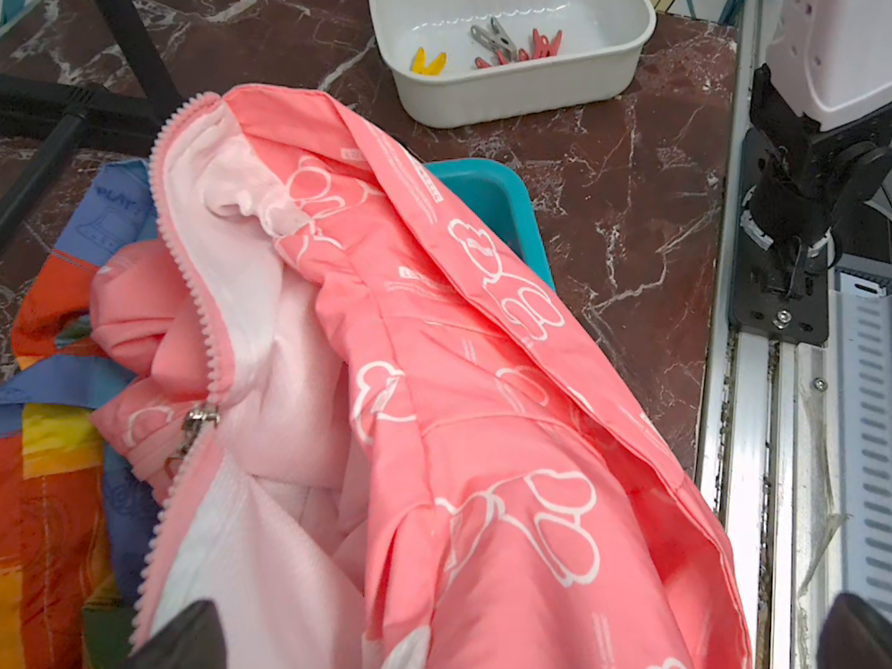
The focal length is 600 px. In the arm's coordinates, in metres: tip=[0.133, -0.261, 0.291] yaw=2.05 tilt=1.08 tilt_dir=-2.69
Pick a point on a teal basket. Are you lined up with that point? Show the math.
Teal basket: at (484, 182)
Spot straight below the gripper: (509, 655)
Offset right in the picture: about -0.015 m
Offset up in the picture: about 0.253 m
Picture right, in the arm's axes = (cos(yaw), sin(yaw)) = (cos(2.05), sin(2.05)) = (-0.461, 0.887)
Picture up, in the arm's axes = (-sin(yaw), cos(yaw)) = (-0.887, -0.461)
Move = offset right * picture right + offset up * picture up = -0.015 * (-0.461, 0.887) + 0.253 * (-0.887, -0.461) = (-0.217, -0.130) m
Goal = tip + move = (0.133, -0.261) + (-0.217, -0.130) = (-0.084, -0.391) m
Distance to move = sqrt((-0.217)^2 + (-0.130)^2) = 0.253 m
Lined up (within 0.02 m)? 0.253 >= 0.02, so no
